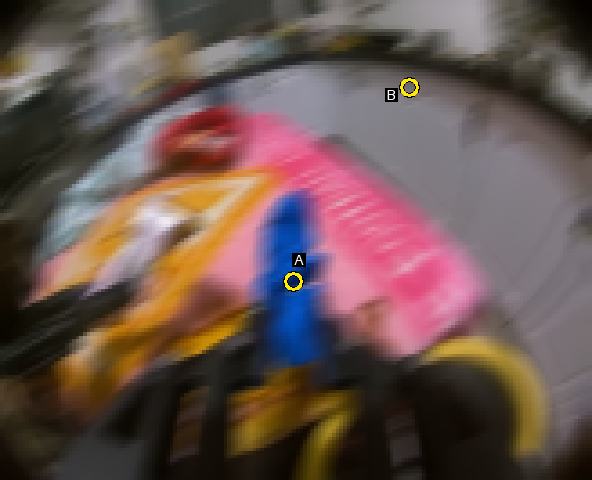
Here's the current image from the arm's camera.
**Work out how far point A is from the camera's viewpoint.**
11.0 cm

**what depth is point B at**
59.6 cm

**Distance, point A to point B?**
86.0 cm

